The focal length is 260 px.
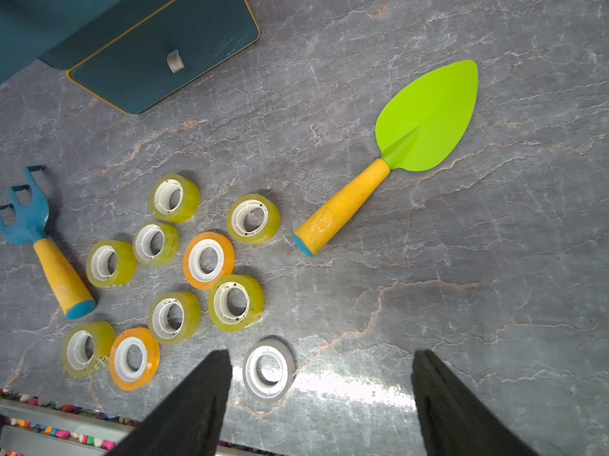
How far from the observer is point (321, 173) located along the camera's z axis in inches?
10.00

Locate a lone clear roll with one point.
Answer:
(268,369)

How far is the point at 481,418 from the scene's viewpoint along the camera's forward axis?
0.204ft

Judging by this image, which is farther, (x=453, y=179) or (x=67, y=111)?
(x=67, y=111)

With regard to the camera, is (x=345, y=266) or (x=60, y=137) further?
(x=60, y=137)

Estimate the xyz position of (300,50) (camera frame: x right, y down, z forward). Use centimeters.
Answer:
(-0.4, -18.5, 28.2)

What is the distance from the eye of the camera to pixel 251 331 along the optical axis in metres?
0.248

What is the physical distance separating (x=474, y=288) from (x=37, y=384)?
0.462m

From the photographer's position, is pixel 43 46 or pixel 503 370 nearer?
pixel 503 370

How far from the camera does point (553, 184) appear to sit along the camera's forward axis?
200 mm

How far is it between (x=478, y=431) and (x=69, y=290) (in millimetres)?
372

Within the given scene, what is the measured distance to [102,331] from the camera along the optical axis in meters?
0.280

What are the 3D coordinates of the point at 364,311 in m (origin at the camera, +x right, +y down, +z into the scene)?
(0.053, 0.068, 0.223)

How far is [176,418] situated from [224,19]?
31.3 centimetres

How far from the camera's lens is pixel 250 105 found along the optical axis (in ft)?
0.945

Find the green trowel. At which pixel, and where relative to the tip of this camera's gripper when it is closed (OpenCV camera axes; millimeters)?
(429, 118), offset (108, -141, 128)

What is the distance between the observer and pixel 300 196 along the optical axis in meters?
0.256

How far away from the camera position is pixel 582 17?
0.213 m

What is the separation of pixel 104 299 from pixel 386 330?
304 mm
